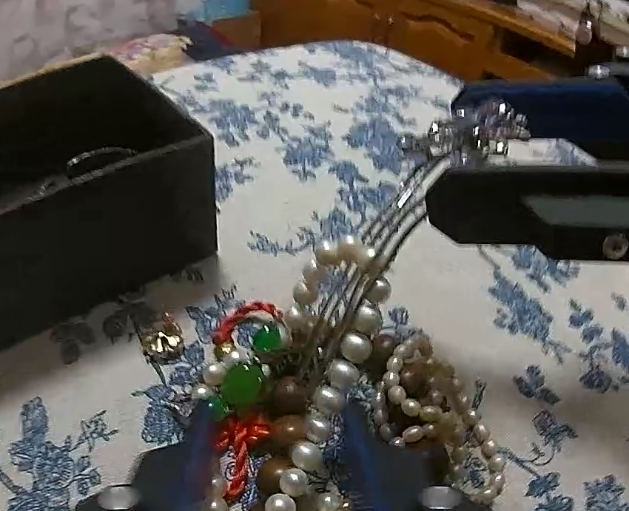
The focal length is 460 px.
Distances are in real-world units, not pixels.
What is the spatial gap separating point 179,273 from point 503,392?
136 mm

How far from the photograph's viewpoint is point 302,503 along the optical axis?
10.5 centimetres

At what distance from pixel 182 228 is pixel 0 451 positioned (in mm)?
106

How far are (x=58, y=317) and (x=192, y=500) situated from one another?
4.26 inches

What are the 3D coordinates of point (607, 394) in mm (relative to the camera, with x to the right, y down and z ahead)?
(126, 55, 157)

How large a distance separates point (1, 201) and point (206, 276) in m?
0.135

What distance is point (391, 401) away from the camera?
135 millimetres

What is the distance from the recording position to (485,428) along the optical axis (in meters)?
0.140

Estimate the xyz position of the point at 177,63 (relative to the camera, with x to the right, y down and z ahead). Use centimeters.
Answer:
(-36.5, -54.0, 114.1)

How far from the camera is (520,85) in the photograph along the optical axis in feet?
0.382

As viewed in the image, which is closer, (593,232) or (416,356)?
(593,232)

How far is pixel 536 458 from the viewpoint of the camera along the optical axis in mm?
135

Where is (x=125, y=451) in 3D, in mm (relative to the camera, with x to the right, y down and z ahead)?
(-58, 60, 122)

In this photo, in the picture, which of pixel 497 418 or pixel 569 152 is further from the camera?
pixel 569 152

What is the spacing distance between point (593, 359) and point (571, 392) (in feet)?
0.086

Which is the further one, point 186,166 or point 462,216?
point 186,166

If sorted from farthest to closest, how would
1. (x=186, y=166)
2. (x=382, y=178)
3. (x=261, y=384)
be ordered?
(x=382, y=178), (x=186, y=166), (x=261, y=384)

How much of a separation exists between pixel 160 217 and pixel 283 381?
74 mm

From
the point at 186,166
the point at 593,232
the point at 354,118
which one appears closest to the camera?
the point at 593,232

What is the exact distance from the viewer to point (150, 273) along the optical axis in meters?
0.172

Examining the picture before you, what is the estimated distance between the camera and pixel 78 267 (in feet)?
0.477

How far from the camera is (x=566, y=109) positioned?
112 millimetres

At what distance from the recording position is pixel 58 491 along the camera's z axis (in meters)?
0.108
